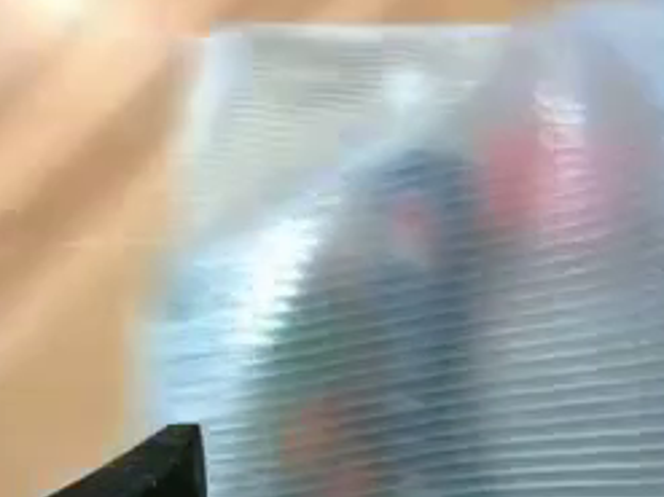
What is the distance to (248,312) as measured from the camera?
21.3cm

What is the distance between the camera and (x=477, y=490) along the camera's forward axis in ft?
0.652

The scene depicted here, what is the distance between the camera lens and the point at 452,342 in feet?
0.677

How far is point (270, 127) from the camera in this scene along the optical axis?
0.293 meters

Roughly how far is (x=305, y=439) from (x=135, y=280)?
112 millimetres

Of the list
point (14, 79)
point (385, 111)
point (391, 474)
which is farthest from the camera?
point (14, 79)

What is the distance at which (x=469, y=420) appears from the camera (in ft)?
0.660

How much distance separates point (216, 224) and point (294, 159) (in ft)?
0.108

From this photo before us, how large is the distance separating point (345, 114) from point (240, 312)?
0.092 meters

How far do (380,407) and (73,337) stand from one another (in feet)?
0.431

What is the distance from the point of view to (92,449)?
0.283m

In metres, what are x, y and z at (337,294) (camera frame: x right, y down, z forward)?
(0.002, 0.011, 0.212)

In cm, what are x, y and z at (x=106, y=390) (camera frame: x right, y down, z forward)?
(-7.3, 4.7, 28.7)

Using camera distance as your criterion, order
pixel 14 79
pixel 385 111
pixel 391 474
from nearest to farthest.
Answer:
pixel 391 474 < pixel 385 111 < pixel 14 79

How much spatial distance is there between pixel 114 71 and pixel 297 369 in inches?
6.31

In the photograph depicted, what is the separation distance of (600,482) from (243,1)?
210 millimetres

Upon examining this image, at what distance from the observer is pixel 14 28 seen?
33.8 cm

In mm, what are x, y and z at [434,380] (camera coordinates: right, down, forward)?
(25, 32, 207)

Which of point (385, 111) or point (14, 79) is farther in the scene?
point (14, 79)

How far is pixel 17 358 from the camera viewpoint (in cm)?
29.9

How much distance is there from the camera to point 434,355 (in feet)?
0.682

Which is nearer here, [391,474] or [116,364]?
[391,474]
